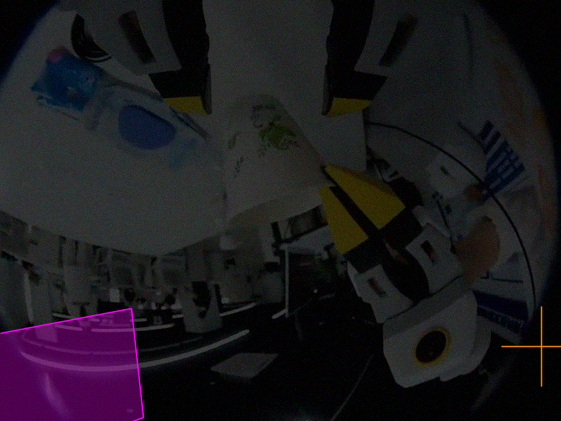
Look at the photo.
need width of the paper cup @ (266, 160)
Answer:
about 2.2 inches
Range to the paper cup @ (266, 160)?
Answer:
about 3.6 inches
